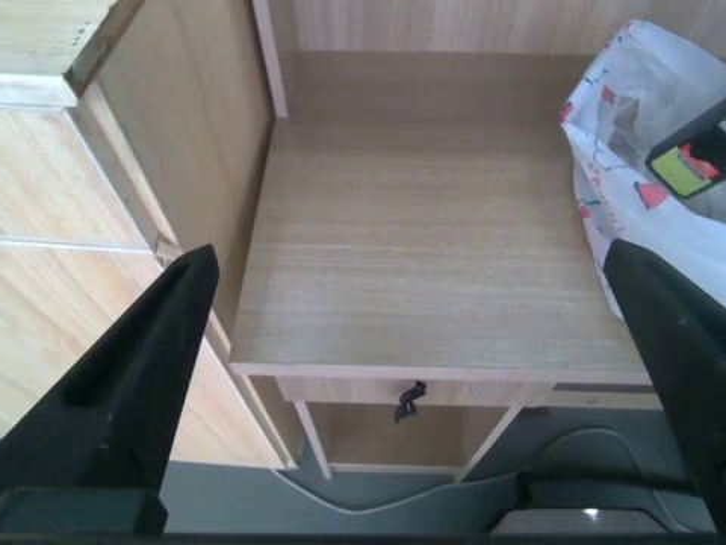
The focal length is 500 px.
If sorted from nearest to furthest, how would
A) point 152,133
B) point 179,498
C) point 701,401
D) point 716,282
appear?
point 701,401 → point 152,133 → point 716,282 → point 179,498

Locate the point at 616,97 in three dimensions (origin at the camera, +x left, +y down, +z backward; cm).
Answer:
(-28.2, -19.5, -56.6)

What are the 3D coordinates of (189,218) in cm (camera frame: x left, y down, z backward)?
(14.1, -4.3, -40.8)

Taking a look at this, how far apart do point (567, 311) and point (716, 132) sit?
19.7 cm

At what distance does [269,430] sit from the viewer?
2.551 ft

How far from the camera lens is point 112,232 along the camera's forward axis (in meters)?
0.352

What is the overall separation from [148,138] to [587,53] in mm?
597

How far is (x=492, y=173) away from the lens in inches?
22.05

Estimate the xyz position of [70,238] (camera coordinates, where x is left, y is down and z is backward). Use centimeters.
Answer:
(21.2, -2.4, -36.3)

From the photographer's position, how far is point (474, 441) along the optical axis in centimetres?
82.8

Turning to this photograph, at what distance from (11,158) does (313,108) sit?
378mm

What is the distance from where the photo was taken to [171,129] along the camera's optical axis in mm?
364

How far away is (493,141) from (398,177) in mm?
128

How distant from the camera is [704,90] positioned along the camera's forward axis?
20.97 inches

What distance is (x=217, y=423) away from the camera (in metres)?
0.742

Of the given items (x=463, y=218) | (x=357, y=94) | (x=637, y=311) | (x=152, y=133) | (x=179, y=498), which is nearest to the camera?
(x=637, y=311)

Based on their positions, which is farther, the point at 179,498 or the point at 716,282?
the point at 179,498

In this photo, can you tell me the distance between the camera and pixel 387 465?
3.076 feet

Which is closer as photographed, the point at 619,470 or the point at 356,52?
the point at 356,52

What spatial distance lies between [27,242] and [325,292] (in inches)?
9.45

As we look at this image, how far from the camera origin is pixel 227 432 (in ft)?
2.554

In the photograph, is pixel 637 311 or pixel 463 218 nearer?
pixel 637 311

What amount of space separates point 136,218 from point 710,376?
0.339m
